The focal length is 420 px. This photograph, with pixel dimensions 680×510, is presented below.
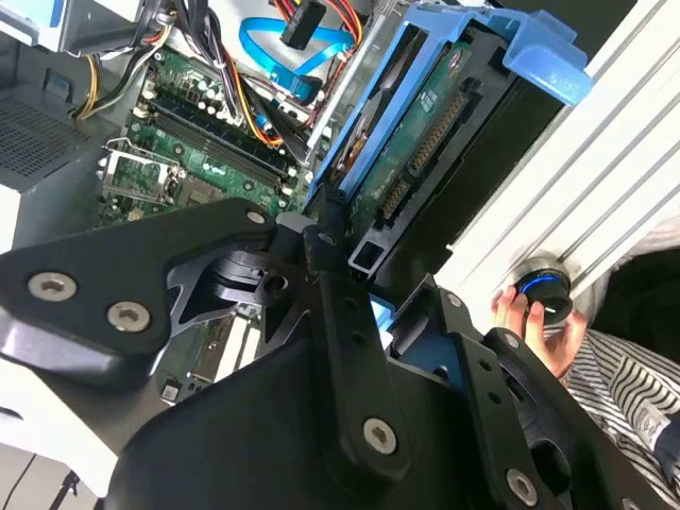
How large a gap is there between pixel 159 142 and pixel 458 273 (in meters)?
0.358

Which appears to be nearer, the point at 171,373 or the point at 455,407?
the point at 455,407

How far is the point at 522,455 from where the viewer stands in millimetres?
73

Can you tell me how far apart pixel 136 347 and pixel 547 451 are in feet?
0.292

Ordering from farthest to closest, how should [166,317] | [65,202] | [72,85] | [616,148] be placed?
[616,148]
[72,85]
[65,202]
[166,317]

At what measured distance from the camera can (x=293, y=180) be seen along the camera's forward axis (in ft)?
1.337

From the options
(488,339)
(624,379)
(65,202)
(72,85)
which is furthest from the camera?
(624,379)

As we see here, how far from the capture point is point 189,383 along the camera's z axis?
1.339 feet

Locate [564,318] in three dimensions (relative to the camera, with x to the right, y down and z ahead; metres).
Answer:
(0.254, 0.073, 0.469)

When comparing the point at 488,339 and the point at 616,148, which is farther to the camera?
the point at 616,148

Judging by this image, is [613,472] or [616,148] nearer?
[613,472]

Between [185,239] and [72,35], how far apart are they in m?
0.228

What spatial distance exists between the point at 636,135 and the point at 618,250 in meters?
0.135

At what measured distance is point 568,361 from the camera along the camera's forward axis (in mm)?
511

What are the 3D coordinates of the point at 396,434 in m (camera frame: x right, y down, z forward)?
(0.009, 0.028, 0.065)

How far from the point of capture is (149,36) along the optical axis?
33.1 centimetres

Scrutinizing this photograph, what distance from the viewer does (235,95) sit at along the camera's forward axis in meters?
0.335

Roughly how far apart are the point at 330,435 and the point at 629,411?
2.666 feet

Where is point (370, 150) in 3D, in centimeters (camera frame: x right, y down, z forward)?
(1.1, -3.6, 14.9)

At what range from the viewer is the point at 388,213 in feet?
0.414

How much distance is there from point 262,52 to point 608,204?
1.341 feet

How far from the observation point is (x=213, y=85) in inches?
14.77

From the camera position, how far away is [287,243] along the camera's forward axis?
0.382 feet
